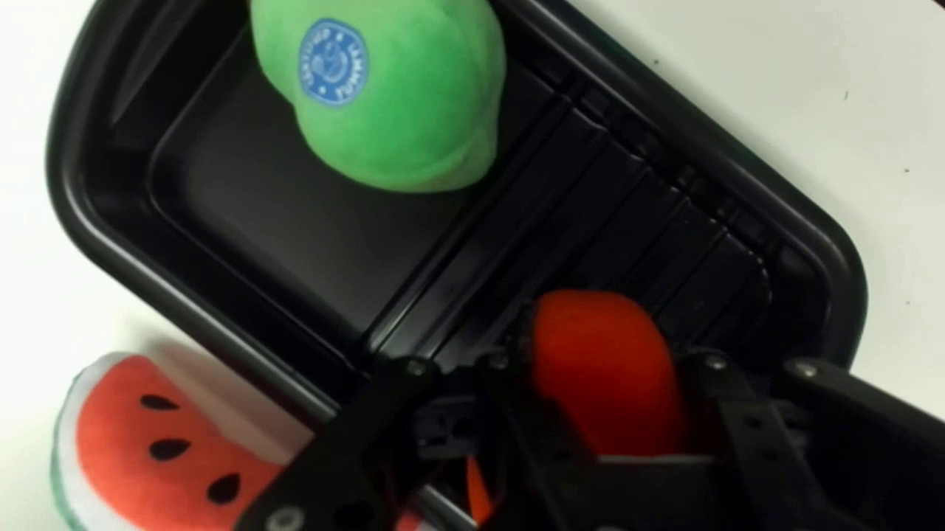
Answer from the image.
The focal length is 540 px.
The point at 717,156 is 3 cm above the work surface.
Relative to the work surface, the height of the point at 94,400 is 3 cm.
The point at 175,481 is 4 cm above the work surface.
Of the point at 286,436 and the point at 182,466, the point at 286,436 is lower.
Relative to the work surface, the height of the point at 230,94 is 0 cm.
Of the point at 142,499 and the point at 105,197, the point at 142,499 is higher.
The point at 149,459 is 4 cm above the work surface.
